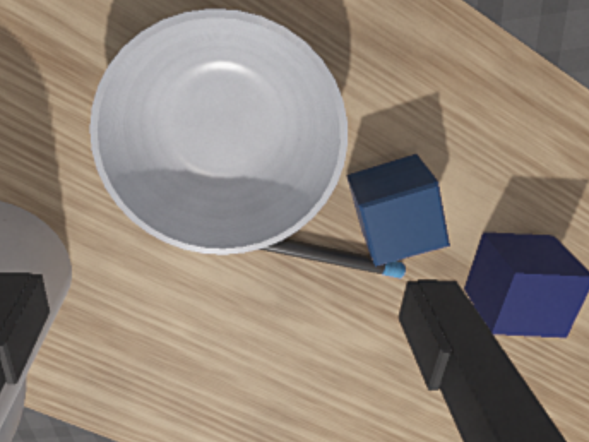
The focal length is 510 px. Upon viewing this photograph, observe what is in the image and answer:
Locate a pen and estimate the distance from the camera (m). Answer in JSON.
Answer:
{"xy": [334, 257], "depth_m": 0.272}

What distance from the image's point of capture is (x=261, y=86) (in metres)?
0.228

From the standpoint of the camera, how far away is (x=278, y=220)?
239 millimetres

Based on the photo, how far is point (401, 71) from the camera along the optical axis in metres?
0.235

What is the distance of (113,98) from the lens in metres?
0.204

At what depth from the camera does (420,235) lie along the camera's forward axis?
0.780 feet

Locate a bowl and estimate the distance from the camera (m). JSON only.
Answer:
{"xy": [218, 131], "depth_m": 0.236}

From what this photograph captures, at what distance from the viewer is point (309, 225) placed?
271 millimetres

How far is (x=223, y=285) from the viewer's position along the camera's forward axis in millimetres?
285

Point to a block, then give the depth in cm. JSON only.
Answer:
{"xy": [399, 209], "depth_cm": 23.0}

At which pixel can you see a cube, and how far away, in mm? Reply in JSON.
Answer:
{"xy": [528, 285], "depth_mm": 253}

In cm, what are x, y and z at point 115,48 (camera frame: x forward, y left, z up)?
(21.7, 8.0, 7.7)

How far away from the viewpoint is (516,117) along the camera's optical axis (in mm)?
251
